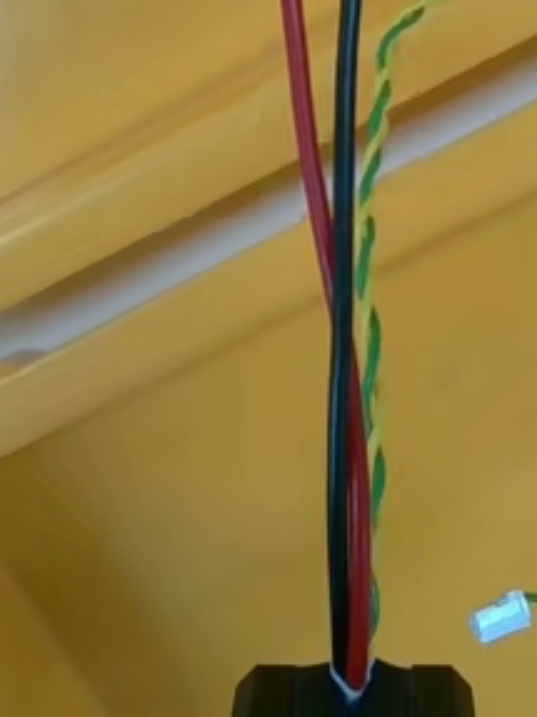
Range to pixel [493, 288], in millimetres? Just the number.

249

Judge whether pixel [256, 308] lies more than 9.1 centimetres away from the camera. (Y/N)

Y

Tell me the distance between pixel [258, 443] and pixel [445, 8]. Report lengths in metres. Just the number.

0.142

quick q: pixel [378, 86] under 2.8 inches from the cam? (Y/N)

N

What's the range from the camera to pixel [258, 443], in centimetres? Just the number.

27.5

